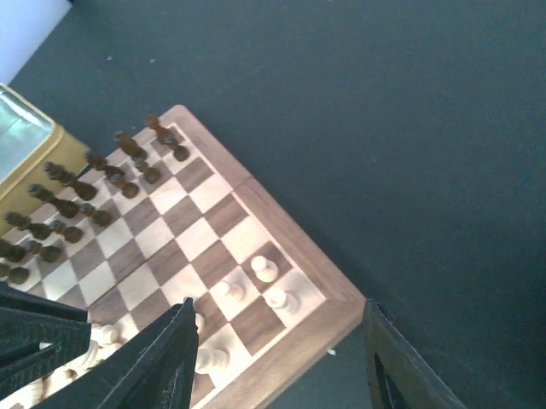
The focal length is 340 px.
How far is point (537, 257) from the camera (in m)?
0.228
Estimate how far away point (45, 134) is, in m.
0.448
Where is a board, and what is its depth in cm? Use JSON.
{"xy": [194, 227], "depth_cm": 28.4}
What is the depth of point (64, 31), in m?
0.584
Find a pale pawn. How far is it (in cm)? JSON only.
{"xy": [266, 270], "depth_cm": 23.3}
